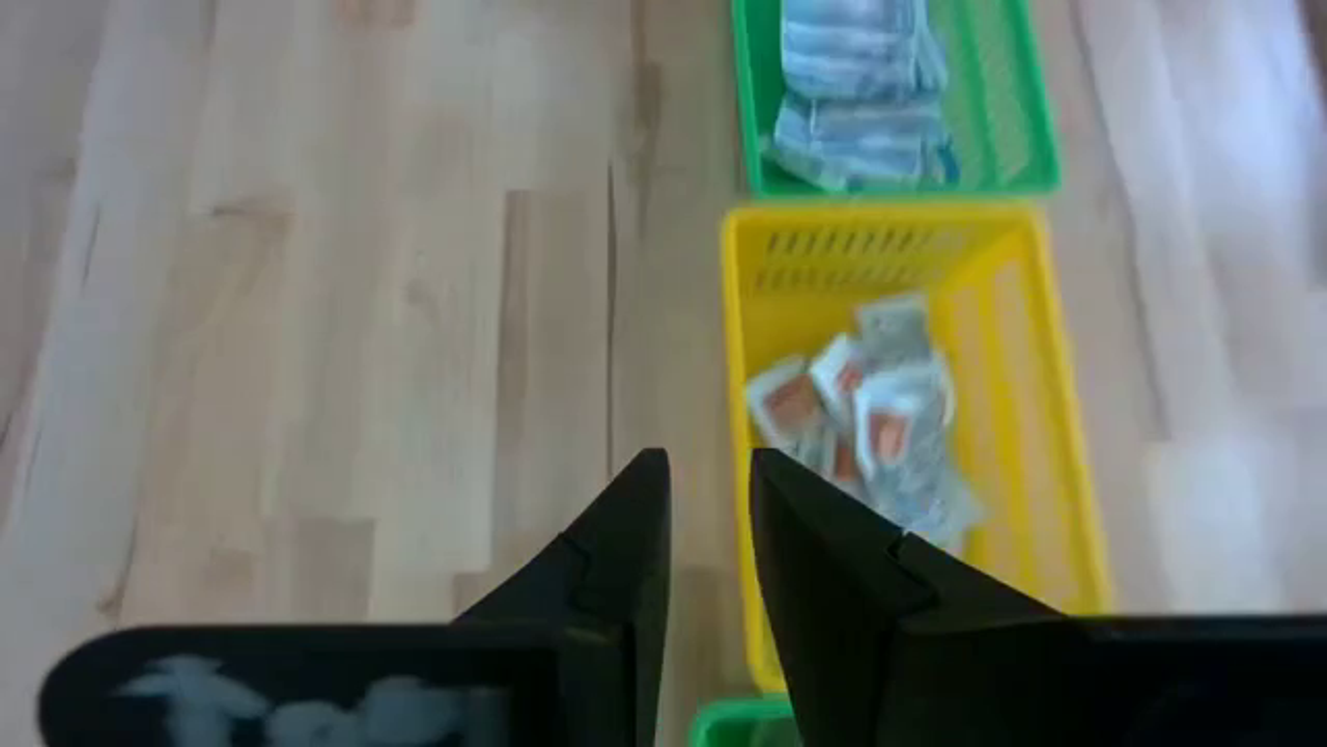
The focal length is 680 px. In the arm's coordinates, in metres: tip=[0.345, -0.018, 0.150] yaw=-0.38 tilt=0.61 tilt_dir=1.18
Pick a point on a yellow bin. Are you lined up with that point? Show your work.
Yellow bin: pixel (817, 258)
Spot straight below the gripper: (684, 522)
Error right in the picture: about 0.049 m
Error up in the picture: about 0.096 m
Picture right, in the arm's axes = (cos(yaw), sin(yaw)) = (cos(-0.38), sin(-0.38)) = (0.929, -0.371)
Picture up, in the arm's axes = (-sin(yaw), cos(yaw)) = (0.371, 0.929)
Move = error right * picture right + error up * picture up = 0.049 * (0.929, -0.371) + 0.096 * (0.371, 0.929) = (0.081, 0.071) m
New position = tip + move = (0.345, -0.018) + (0.081, 0.071) = (0.426, 0.053) m
Distance to move = sqrt(0.081^2 + 0.071^2) = 0.108 m
Lined up (within 0.02 m)? 0.108 >= 0.02, so no
